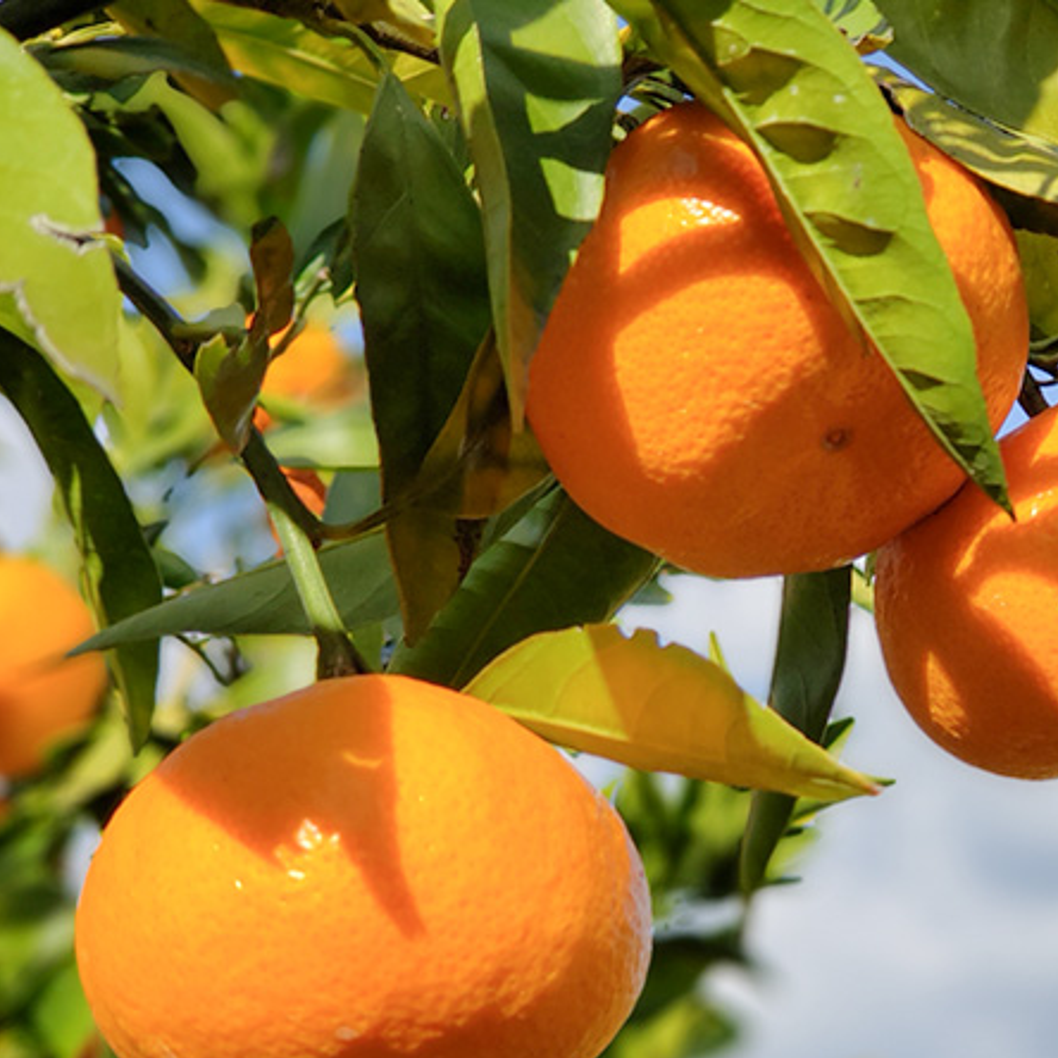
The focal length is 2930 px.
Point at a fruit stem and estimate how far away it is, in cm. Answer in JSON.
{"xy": [315, 599], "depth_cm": 34.5}
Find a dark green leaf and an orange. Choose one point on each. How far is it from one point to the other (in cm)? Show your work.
Dark green leaf: at (418, 337), depth ≈ 33.8 cm
Orange: at (363, 916), depth ≈ 32.3 cm
Gap in the image plane ≈ 6.5 cm
Depth gap = 33.8 − 32.3 = 1.5 cm
Total distance = √(gap in the image plane² + depth gap²) = √(6.5² + 1.5²) = 6.7 cm
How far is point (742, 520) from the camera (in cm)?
33.1
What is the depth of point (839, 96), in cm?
31.0
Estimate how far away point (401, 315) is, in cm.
33.8
